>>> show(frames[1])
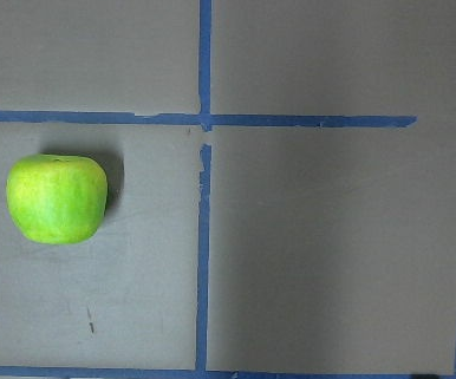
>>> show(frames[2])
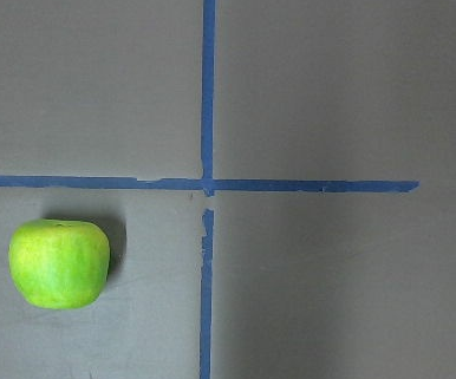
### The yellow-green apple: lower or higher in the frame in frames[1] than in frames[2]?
higher

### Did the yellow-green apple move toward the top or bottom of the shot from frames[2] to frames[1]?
top

